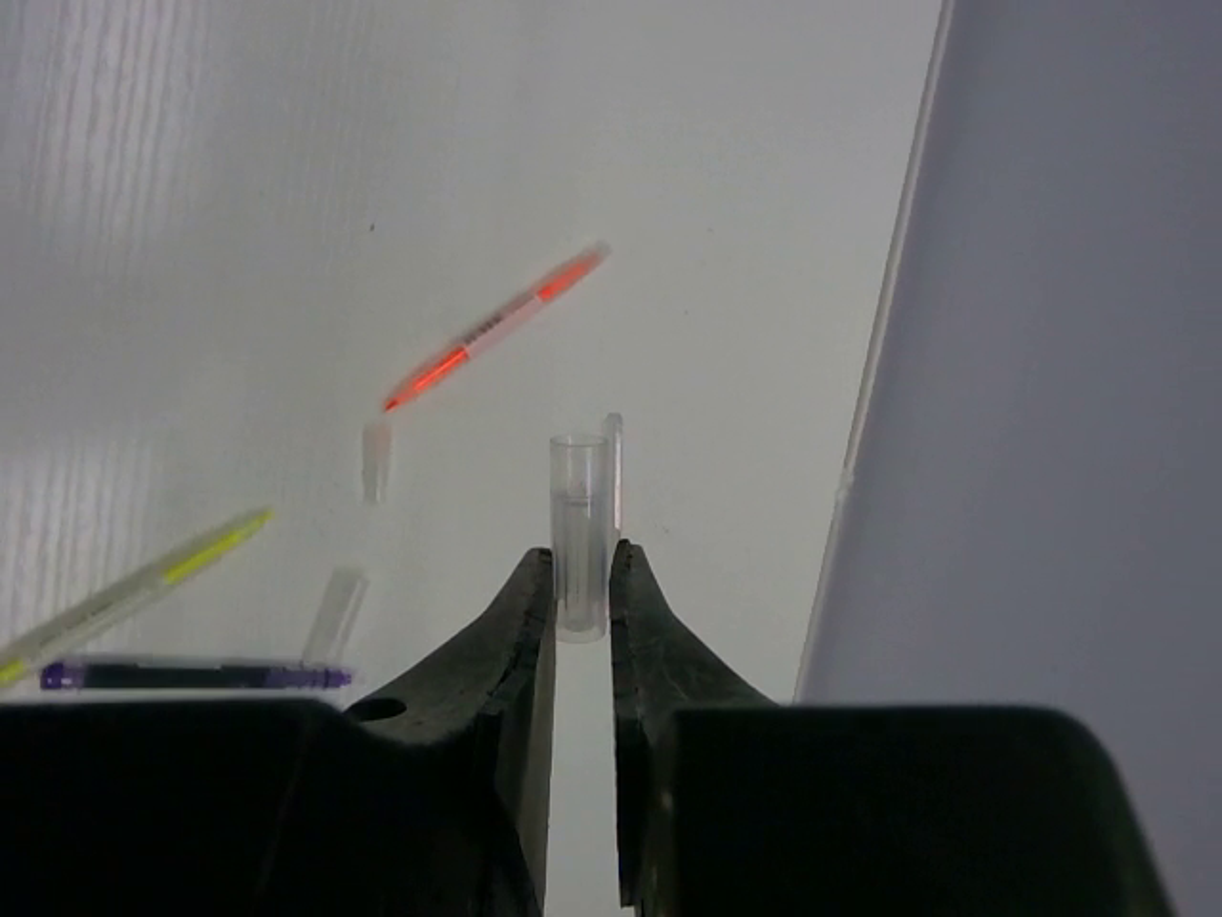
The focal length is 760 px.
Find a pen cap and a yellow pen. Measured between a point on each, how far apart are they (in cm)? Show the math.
Pen cap: at (579, 457), depth ≈ 14.3 cm
Yellow pen: at (121, 600), depth ≈ 27.5 cm
Gap across the image ≈ 18.2 cm
Depth gap = 27.5 - 14.3 = 13.2 cm
Straight-line distance = √(gap across the image² + depth gap²) = √(18.2² + 13.2²) = 22.5 cm
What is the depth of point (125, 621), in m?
0.276
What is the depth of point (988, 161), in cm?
56.9
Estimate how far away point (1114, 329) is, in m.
0.494
